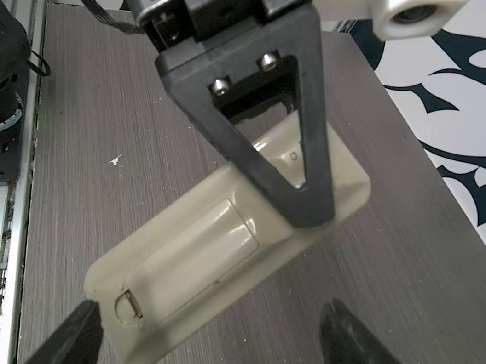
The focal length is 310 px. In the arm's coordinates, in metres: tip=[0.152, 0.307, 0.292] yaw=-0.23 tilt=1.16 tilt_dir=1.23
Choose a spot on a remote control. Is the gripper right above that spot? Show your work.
Remote control: at (222, 241)
Spot straight below the gripper: (180, 340)
Error right in the picture ≈ 0.011 m
Error up in the picture ≈ 0.029 m
Picture right, in the arm's axes = (cos(yaw), sin(yaw)) = (cos(-0.23), sin(-0.23)) = (0.974, -0.228)
Picture up, in the arm's axes = (-sin(yaw), cos(yaw)) = (0.228, 0.974)
Move = error right · picture right + error up · picture up = 0.011 · (0.974, -0.228) + 0.029 · (0.228, 0.974) = (0.017, 0.026) m
New position = tip + move = (0.152, 0.307) + (0.017, 0.026) = (0.169, 0.333) m
Length of the move = √(0.017² + 0.026²) = 0.031 m
Lined up (within 0.02 m)? 0.031 ≥ 0.02, so no
